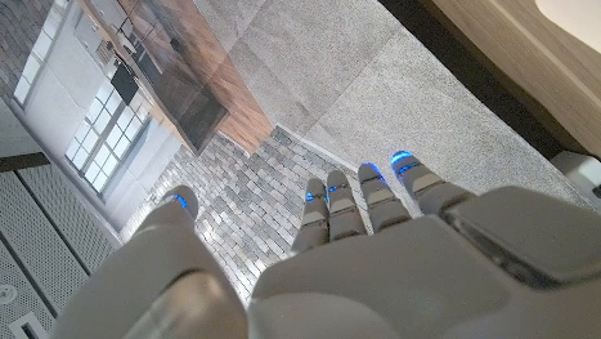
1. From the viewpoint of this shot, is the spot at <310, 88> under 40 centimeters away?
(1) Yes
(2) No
2
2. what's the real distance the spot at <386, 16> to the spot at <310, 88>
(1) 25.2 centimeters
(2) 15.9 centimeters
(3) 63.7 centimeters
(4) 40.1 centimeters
2
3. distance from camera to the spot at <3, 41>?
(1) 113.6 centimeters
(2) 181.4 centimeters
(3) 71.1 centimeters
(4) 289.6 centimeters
3
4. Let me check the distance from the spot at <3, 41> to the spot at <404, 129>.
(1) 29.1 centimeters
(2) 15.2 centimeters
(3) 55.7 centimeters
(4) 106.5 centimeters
4
